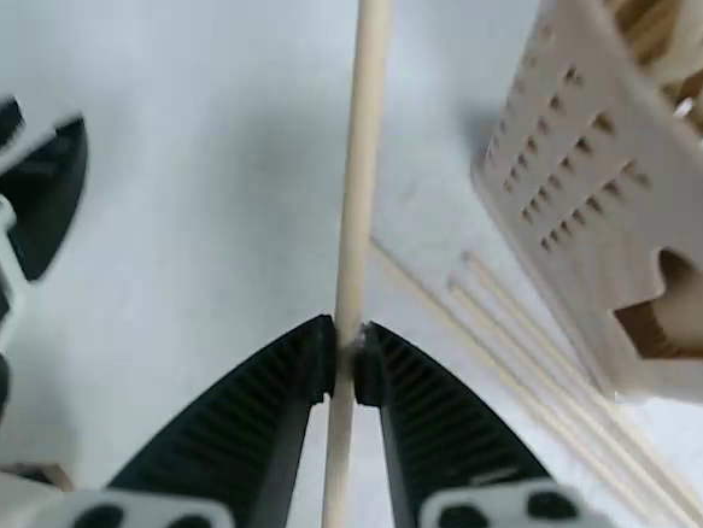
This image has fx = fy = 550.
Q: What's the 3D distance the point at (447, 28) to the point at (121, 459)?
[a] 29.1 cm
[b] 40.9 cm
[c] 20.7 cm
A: a
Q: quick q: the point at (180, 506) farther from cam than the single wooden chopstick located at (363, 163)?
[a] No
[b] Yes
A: a
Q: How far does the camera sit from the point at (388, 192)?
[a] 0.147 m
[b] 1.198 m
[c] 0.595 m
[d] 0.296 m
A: d
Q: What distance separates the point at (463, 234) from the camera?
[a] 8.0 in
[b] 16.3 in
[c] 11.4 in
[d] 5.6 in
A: c
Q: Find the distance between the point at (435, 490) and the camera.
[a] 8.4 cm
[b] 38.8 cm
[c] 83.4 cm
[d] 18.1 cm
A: a
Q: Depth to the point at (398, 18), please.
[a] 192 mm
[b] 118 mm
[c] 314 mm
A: c
